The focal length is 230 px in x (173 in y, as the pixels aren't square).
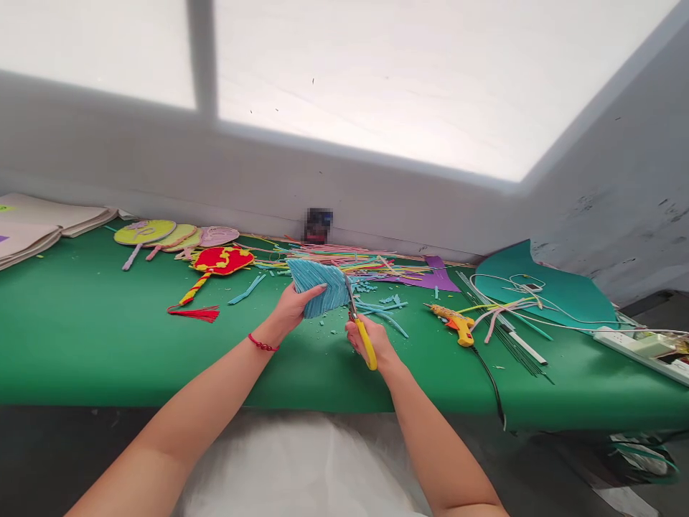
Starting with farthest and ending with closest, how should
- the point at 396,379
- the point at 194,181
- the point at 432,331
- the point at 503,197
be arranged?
the point at 503,197, the point at 194,181, the point at 432,331, the point at 396,379

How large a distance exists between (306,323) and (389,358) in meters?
0.185

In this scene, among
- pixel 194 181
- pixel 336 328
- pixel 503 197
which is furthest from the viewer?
pixel 503 197

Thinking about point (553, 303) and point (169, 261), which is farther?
point (553, 303)

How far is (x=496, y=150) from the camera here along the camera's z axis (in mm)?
653

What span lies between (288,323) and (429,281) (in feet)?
1.714

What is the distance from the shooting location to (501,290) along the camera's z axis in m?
0.800

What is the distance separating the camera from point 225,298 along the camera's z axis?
46.8 cm

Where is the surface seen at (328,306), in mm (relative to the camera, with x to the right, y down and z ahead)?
(-27, 106, 372)

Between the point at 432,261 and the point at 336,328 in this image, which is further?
the point at 432,261

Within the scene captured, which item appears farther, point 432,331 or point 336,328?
point 432,331

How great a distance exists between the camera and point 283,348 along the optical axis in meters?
0.396

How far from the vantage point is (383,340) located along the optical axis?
370mm

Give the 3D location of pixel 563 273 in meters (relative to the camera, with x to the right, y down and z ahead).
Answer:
(0.891, 0.084, 0.997)

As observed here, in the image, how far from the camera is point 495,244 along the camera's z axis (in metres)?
0.940

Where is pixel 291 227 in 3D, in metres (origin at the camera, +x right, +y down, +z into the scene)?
(-0.183, -0.139, 0.761)

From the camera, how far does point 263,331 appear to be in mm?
331

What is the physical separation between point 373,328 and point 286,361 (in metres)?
0.172

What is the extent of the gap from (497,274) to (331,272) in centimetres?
81.5

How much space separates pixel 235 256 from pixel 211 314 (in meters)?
0.227

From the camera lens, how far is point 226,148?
564mm

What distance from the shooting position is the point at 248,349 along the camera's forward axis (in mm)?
313

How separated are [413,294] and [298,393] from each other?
0.420 metres
